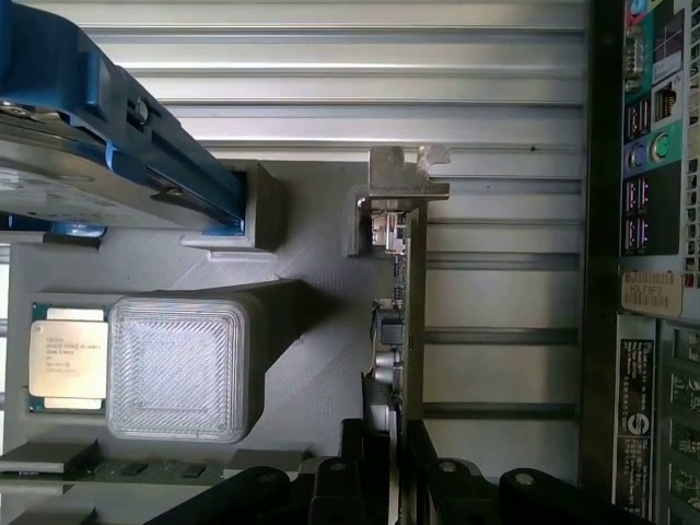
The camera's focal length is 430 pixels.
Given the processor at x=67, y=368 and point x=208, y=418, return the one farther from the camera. processor at x=67, y=368
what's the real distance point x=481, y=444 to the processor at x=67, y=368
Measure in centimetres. 21
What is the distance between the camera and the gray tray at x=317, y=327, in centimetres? 22
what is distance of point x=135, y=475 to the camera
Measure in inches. 8
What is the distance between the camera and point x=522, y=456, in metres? 0.23
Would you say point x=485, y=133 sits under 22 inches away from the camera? Yes
